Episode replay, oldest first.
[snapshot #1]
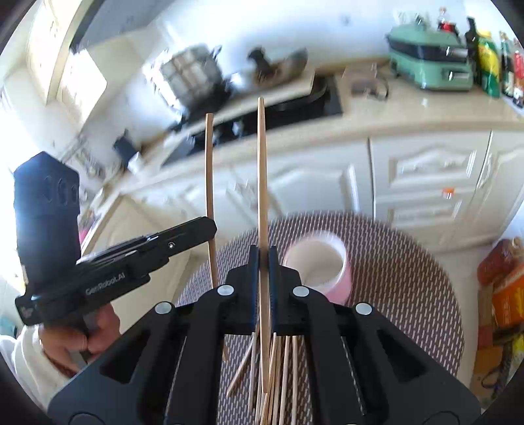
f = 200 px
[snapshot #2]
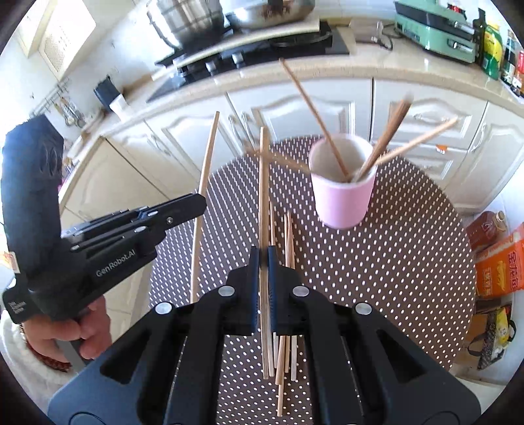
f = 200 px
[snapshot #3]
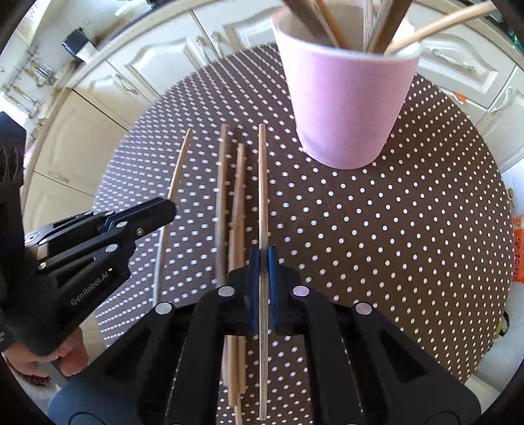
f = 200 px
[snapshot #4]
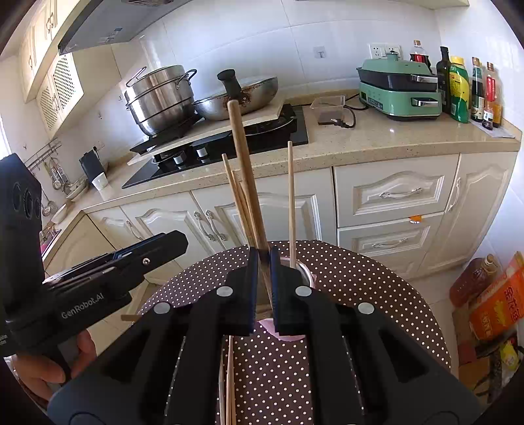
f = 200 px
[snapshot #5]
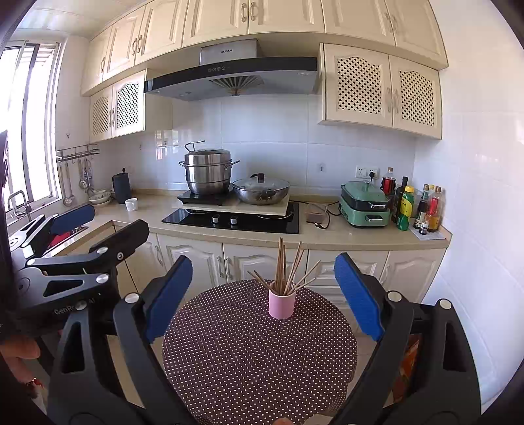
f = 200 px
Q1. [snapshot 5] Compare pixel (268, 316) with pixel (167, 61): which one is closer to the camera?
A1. Pixel (268, 316).

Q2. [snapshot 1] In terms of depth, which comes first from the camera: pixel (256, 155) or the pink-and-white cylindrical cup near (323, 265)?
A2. The pink-and-white cylindrical cup near (323, 265).

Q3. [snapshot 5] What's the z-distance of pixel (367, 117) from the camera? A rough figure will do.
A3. 86 centimetres.

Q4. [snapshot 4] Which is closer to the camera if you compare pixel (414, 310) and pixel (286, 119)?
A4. Pixel (414, 310).

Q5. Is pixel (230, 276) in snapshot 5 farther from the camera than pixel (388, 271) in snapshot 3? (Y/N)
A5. Y.

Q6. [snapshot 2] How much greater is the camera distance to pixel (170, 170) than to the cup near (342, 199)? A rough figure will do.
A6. 80 centimetres.

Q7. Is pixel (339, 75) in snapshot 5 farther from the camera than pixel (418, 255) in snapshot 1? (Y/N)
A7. Y.

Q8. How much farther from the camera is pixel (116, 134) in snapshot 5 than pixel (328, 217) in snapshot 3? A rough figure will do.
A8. 100 centimetres.

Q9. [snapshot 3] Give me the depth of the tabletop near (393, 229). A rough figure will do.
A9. 13 centimetres.

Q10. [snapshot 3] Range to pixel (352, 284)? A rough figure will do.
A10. 12 centimetres.

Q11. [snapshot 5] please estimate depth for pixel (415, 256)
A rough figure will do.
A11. 78 centimetres.

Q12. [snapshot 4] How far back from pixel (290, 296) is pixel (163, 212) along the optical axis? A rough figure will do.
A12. 58 centimetres.

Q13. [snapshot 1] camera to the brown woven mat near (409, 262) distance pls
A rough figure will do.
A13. 25 centimetres.

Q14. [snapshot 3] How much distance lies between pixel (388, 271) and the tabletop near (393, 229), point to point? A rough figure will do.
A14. 3 centimetres.

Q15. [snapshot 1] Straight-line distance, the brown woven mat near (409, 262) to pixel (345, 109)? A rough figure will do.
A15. 41 centimetres.

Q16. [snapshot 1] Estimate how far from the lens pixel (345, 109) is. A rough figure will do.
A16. 47 centimetres.

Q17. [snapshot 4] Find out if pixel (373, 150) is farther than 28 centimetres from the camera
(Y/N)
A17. Y.

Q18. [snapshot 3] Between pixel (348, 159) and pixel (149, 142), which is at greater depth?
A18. Pixel (149, 142).

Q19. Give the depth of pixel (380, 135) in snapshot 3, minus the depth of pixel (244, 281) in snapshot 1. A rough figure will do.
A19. 2 centimetres.

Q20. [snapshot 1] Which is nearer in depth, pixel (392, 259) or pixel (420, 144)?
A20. Pixel (392, 259).

